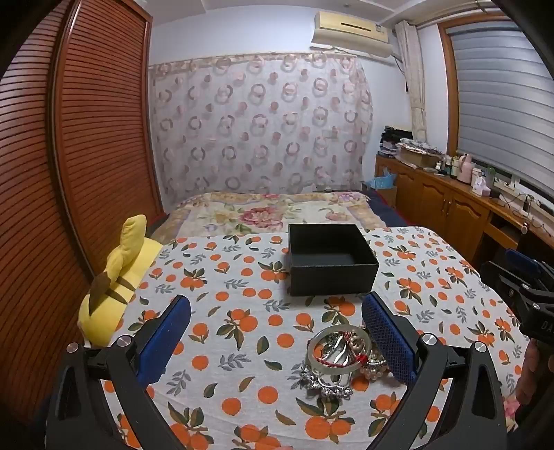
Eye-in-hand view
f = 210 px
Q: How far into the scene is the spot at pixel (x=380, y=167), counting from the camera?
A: 83.7 in
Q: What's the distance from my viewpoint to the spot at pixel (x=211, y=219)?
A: 46.1 in
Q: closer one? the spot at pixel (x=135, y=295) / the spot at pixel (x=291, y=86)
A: the spot at pixel (x=135, y=295)
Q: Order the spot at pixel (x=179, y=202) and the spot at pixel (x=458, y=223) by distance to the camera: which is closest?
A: the spot at pixel (x=458, y=223)
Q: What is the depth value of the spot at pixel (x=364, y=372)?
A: 7.2 in
